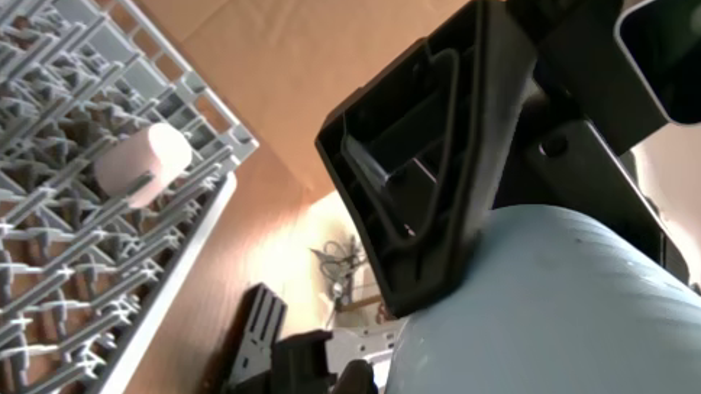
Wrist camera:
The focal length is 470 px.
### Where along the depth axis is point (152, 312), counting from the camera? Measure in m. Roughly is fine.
About 0.50 m.

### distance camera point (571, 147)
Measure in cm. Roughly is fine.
It's about 14 cm away.

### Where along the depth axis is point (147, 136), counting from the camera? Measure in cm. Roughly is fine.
Looks like 53 cm.

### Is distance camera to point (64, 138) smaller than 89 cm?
yes

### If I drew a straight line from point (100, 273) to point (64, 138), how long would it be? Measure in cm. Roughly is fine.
Around 16 cm.

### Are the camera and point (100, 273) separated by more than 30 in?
no

